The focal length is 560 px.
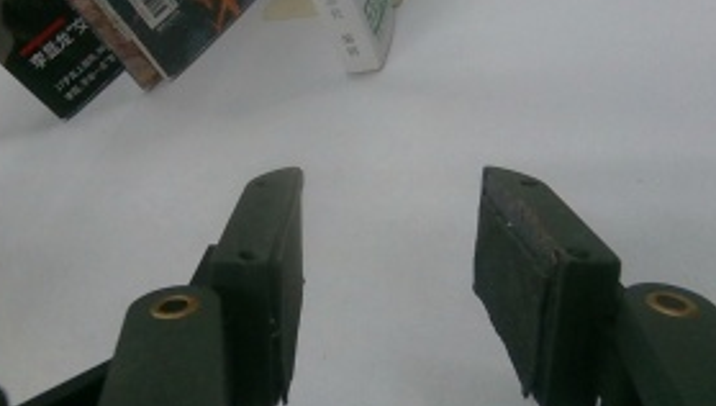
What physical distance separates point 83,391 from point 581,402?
6.3 cm

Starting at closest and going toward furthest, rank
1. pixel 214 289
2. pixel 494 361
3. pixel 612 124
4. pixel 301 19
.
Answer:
1. pixel 214 289
2. pixel 494 361
3. pixel 612 124
4. pixel 301 19

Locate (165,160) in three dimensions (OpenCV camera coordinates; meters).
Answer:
(-0.086, -0.019, 0.245)

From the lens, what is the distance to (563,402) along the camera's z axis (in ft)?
0.255

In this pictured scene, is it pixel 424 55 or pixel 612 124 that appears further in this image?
pixel 424 55

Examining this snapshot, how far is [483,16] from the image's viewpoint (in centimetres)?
22.8

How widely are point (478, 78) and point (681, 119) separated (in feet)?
0.225

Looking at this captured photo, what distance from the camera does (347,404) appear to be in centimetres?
14.9

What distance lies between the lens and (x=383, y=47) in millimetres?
230

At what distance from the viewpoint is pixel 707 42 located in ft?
0.591

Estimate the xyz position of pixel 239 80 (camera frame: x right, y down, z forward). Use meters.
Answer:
(-0.057, -0.059, 0.264)

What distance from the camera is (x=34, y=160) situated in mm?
289

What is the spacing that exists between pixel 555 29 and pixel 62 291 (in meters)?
0.215

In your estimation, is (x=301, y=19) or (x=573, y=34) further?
(x=301, y=19)

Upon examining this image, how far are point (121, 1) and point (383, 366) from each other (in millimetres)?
209

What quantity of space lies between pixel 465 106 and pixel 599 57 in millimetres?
48

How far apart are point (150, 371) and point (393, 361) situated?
0.334 ft

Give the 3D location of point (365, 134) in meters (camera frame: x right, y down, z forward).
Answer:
(0.003, -0.026, 0.210)

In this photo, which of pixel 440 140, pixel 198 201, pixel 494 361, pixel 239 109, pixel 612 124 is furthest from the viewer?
pixel 239 109

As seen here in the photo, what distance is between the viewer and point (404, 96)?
8.48 inches

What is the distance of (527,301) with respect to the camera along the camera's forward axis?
0.079 metres

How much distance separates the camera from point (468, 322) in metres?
0.151
